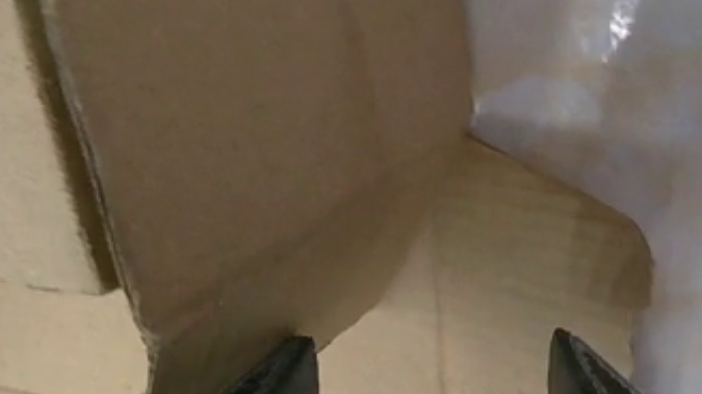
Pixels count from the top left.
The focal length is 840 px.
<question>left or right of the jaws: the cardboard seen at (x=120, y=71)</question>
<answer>Should be left.</answer>
